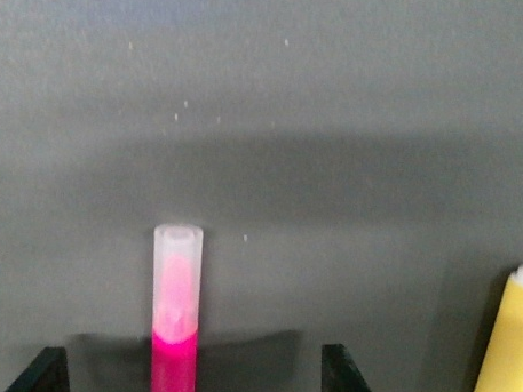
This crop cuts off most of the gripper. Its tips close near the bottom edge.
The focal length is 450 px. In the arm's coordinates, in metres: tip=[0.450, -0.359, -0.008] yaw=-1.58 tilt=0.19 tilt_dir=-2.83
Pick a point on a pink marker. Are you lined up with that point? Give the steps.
Pink marker: pixel (173, 386)
Where the gripper would land: (196, 375)
Error right in the picture ≈ -0.008 m
Error up in the picture ≈ 0.001 m
Picture right, in the arm's axes = (cos(yaw), sin(yaw)) = (cos(-1.58), sin(-1.58)) = (-0.009, -1.000)
Picture up, in the arm's axes = (-sin(yaw), cos(yaw)) = (1.000, -0.009)
Move = error right × picture right + error up × picture up = -0.008 × (-0.009, -1.000) + 0.001 × (1.000, -0.009) = (0.001, 0.008) m
Target = tip + move = (0.450, -0.359) + (0.001, 0.008) = (0.451, -0.351) m
Length of the move = √(0.001² + 0.008²) = 0.008 m
Lined up (within 0.02 m)? 0.008 < 0.02, so yes
